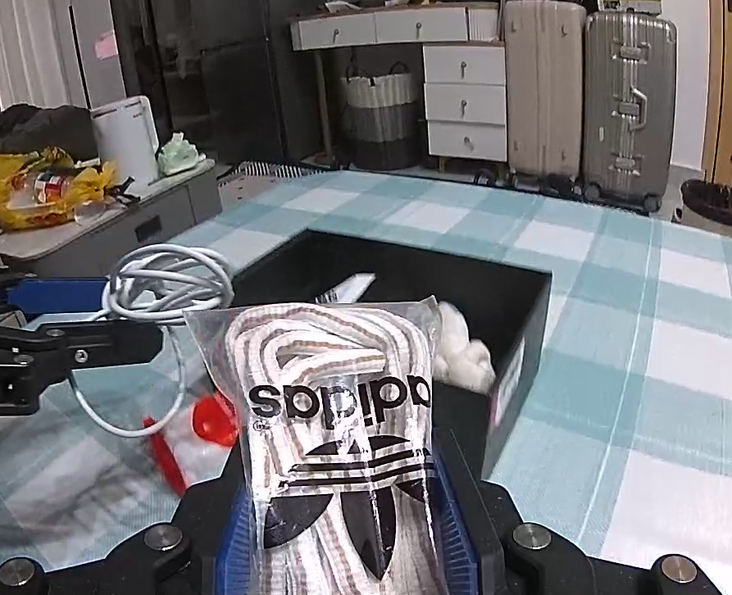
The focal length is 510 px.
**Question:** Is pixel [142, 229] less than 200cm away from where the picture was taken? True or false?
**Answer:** True

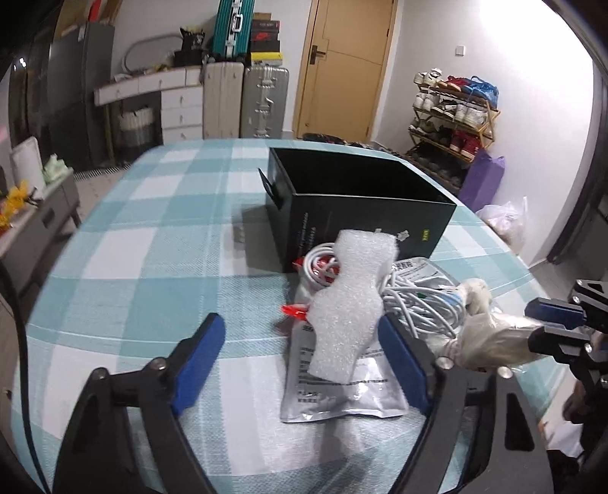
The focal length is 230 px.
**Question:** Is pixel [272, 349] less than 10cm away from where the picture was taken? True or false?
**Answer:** False

